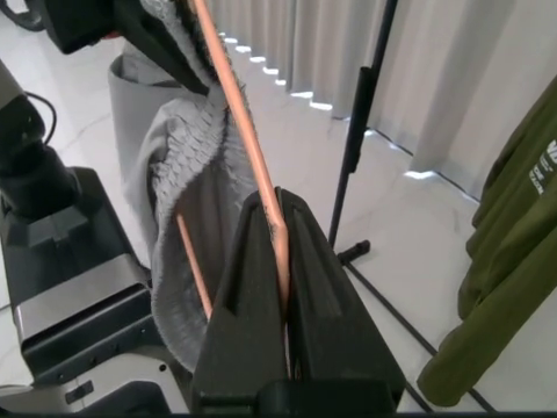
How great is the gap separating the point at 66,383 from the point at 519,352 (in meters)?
1.295

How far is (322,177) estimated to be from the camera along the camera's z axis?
69.33 inches

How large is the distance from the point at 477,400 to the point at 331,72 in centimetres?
160.1

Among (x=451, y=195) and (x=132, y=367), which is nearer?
(x=132, y=367)

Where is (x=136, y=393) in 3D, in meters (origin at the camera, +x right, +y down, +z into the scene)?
(-0.144, 0.187, 0.366)

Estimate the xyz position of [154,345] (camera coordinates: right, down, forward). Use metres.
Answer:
(-0.139, 0.153, 0.407)

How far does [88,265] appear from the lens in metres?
0.451

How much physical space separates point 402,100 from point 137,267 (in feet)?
5.413

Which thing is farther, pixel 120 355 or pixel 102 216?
pixel 102 216

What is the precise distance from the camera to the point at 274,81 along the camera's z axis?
93.80 inches

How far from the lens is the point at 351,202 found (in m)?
1.650

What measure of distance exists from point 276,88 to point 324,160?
73.8 cm

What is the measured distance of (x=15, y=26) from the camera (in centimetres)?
309.1

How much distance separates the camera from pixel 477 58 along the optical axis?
1414 mm

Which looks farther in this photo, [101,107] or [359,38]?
[101,107]

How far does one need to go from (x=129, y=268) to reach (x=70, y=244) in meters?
0.100

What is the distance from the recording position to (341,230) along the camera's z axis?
154.1 centimetres

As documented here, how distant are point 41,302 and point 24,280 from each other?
4.8 centimetres

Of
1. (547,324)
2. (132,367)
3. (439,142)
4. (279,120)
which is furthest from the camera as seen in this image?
(279,120)

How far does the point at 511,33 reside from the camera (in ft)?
4.277

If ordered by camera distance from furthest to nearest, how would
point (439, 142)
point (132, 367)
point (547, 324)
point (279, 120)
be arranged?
point (279, 120) > point (439, 142) > point (547, 324) > point (132, 367)

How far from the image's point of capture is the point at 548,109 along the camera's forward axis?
0.702 meters

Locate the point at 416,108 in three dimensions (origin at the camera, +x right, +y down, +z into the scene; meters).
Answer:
(0.614, -0.453, 1.750)
